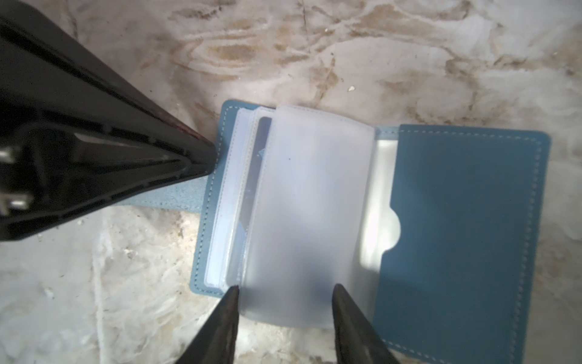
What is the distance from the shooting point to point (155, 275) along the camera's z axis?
0.117 m

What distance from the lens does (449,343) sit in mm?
91

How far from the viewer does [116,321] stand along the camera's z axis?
0.383 feet

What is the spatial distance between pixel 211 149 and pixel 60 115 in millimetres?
54

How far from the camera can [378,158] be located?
108 mm

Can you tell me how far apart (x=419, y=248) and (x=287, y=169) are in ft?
0.237

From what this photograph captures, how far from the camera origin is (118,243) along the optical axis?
118 millimetres

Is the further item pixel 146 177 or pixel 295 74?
pixel 295 74

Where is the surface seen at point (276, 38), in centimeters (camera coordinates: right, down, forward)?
(-0.6, -7.9, 12.2)

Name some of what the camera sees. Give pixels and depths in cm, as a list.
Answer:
- frosted sleeve page (308, 205): 9.8 cm

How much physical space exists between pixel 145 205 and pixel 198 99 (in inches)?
2.57

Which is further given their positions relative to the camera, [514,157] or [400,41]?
[400,41]

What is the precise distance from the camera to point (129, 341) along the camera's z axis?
0.116 meters

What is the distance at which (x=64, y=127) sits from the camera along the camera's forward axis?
6.2 centimetres

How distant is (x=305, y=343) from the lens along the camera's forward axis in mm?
113

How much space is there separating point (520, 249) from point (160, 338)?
18.3cm

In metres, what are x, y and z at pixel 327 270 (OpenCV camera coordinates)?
(0.020, 0.041, 0.097)

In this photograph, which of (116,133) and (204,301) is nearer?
(116,133)
